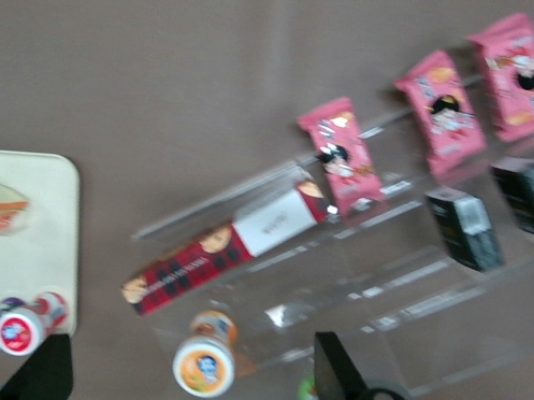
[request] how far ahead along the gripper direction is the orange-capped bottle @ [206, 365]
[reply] Roughly 0.215 m
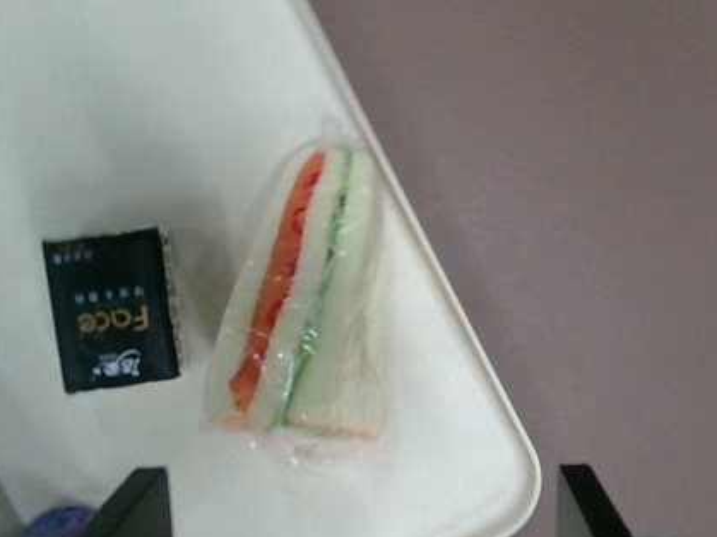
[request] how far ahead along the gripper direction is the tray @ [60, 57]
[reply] Roughly 0.190 m
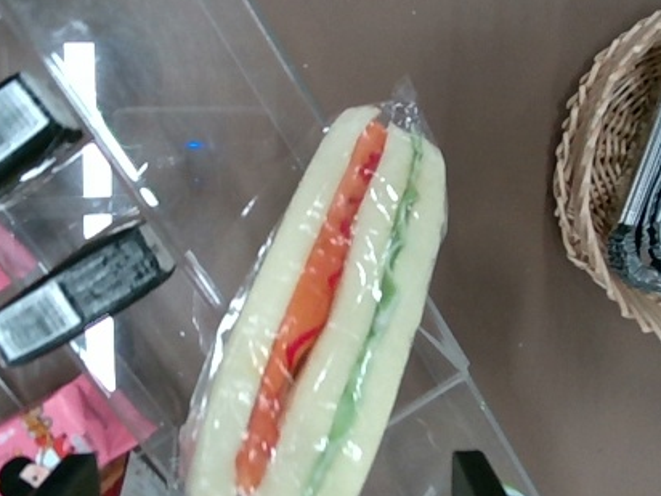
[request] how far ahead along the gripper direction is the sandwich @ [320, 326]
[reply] Roughly 0.029 m
